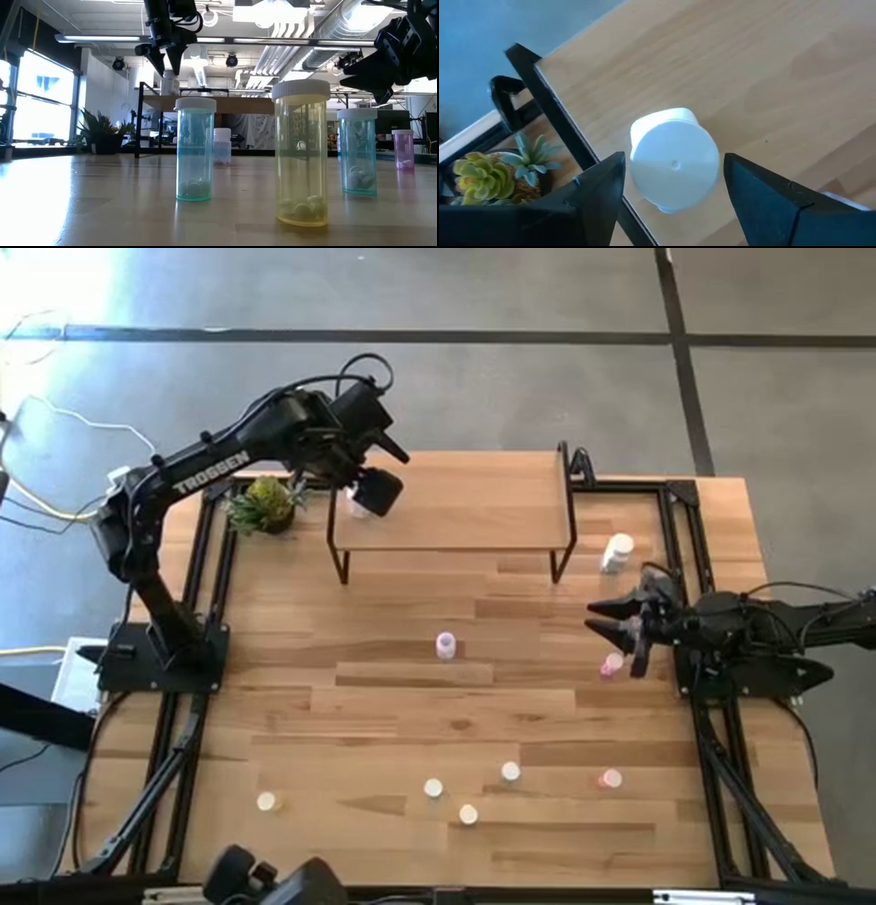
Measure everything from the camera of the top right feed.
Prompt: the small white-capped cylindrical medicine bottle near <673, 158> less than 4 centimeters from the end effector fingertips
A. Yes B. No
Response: A

